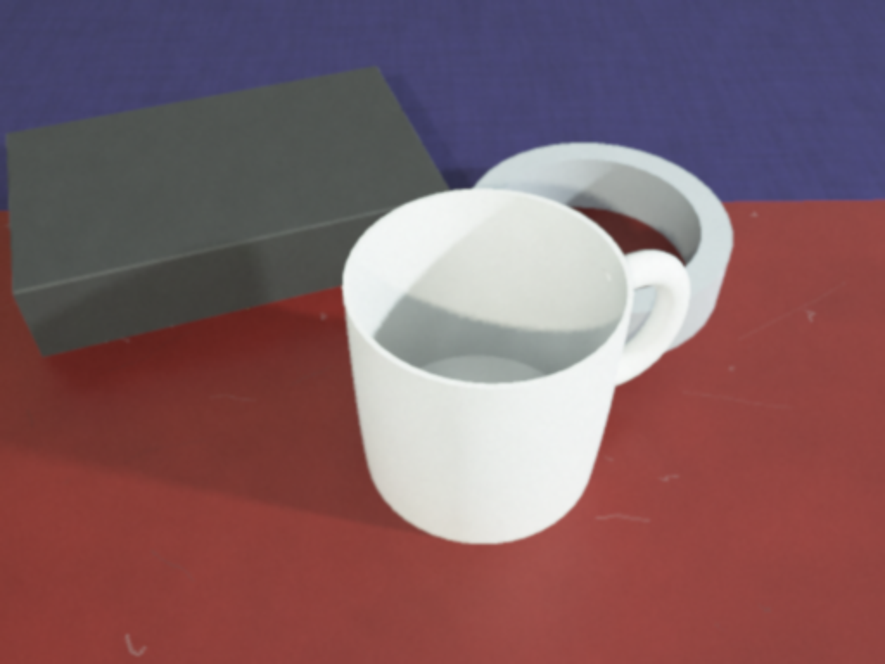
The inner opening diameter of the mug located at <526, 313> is 2.9 inches.
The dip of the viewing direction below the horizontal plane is 46°.
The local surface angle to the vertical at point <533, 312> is 2°.
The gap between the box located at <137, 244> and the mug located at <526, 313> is 1.9 inches.
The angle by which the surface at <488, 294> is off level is 89°.
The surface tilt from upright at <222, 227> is 90°.
